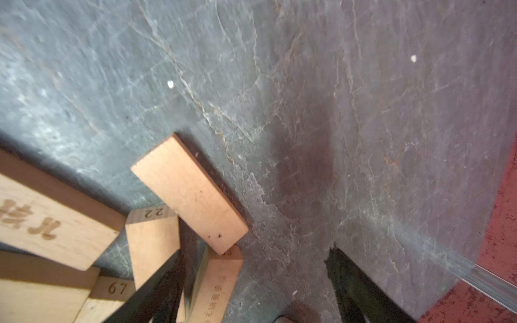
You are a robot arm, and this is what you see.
Does a 0.5 inches opening suffice to grasp the marked block at <167, 169> across its width? (yes/no) No.
What is the distance between the camera and the marked block at <167, 169> (inches)? 3.7
Need the marked block at <167, 169>'s length. Use inches. 3.0
